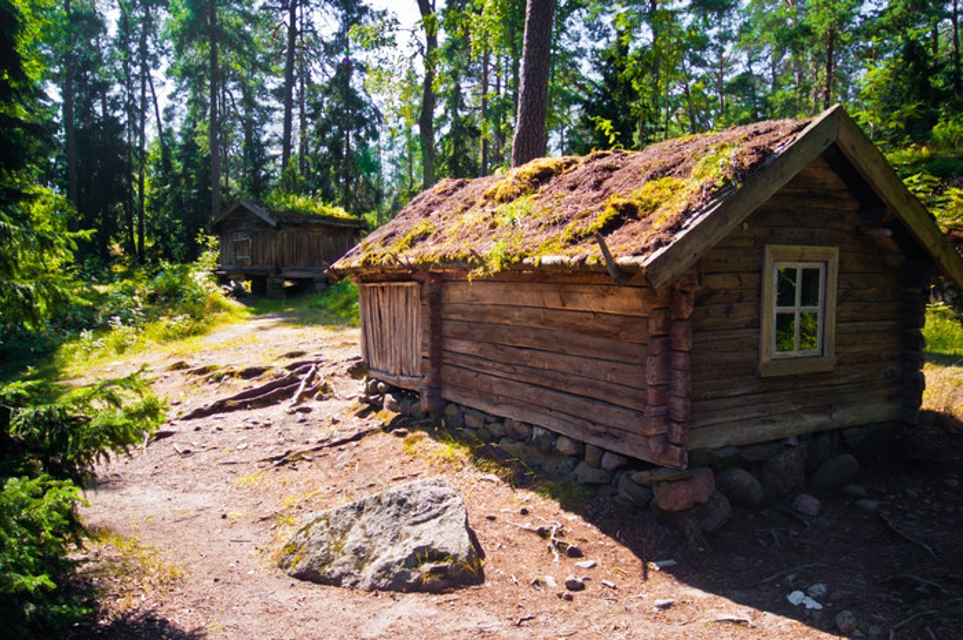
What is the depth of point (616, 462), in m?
6.316
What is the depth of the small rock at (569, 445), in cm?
679.7
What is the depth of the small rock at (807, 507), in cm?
625.8
